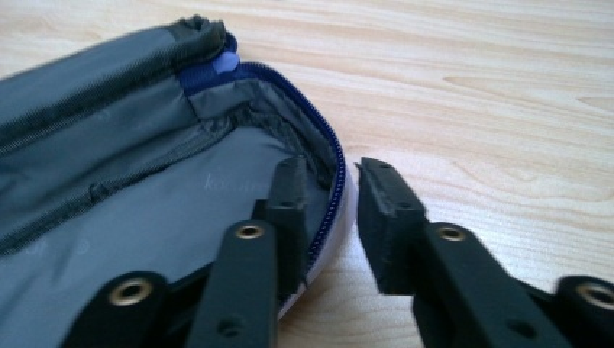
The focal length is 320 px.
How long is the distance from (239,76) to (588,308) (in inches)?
6.70

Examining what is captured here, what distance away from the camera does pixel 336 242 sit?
0.458 ft

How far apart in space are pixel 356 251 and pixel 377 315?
0.089 ft

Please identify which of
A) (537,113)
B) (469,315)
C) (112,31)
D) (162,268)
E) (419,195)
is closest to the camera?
(469,315)

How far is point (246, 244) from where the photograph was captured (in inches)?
2.62

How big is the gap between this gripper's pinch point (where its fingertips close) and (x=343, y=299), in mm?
50

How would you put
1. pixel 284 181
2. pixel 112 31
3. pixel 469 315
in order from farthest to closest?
1. pixel 112 31
2. pixel 284 181
3. pixel 469 315

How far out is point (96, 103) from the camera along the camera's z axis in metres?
0.16

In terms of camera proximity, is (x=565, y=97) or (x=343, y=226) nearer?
(x=343, y=226)

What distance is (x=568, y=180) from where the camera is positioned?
0.513 feet

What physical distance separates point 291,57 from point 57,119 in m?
0.14

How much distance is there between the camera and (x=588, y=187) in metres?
0.15

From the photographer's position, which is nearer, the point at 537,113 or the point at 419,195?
the point at 419,195

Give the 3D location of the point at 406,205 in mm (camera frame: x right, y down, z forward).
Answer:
(24, 8, 75)

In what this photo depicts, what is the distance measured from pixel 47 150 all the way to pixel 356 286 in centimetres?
16.3

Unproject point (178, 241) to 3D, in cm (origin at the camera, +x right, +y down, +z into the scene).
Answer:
(-5.6, 3.0, 13.7)

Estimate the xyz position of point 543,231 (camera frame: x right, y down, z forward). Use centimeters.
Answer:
(10.9, 2.6, 14.4)

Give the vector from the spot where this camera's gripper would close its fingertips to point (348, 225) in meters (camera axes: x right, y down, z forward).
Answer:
(0.010, 0.016, 0.027)

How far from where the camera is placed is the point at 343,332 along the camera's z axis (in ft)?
0.41

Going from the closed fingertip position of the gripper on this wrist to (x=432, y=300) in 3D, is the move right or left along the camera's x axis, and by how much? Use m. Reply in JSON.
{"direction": "right", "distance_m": 0.018}

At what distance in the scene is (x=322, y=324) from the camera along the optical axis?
12.7 cm

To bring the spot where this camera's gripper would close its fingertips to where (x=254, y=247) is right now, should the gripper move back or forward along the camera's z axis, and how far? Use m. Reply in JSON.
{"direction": "back", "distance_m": 0.047}

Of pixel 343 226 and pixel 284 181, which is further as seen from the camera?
pixel 343 226

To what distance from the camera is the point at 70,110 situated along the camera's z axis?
0.16 metres

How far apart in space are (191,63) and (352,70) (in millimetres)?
97

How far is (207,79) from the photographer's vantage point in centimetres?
17.7

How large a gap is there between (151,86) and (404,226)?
15.6 cm
